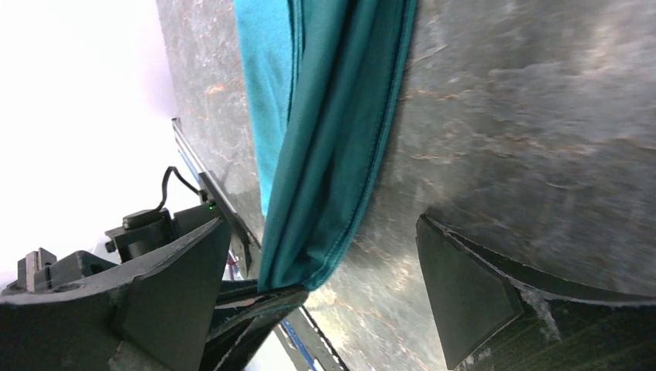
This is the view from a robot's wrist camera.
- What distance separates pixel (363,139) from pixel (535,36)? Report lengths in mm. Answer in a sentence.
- Pixel (363,139) and pixel (535,36) are 82 mm apart.
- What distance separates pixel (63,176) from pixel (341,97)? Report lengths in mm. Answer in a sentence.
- Pixel (63,176) and pixel (341,97) are 697 mm apart.
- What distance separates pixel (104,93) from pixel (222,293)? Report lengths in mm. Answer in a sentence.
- Pixel (104,93) and pixel (222,293) are 600 mm apart.
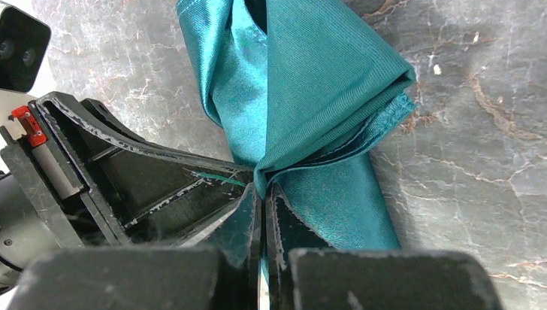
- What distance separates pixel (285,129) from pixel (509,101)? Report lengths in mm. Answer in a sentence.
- Pixel (285,129) and pixel (509,101) are 79 mm apart.
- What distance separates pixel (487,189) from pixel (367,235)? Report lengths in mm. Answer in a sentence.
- Pixel (487,189) and pixel (367,235) are 51 mm apart.
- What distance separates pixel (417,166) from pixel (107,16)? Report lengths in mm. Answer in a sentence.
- Pixel (417,166) and pixel (107,16) are 281 mm apart.
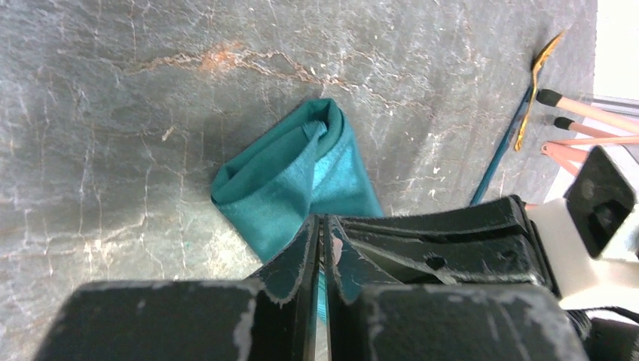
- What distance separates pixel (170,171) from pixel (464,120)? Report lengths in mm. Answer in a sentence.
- Pixel (170,171) and pixel (464,120) are 272 mm apart.
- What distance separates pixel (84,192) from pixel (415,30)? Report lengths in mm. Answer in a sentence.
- Pixel (84,192) and pixel (415,30) are 205 mm apart.
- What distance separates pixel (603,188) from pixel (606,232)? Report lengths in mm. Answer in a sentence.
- Pixel (603,188) and pixel (606,232) are 19 mm apart.
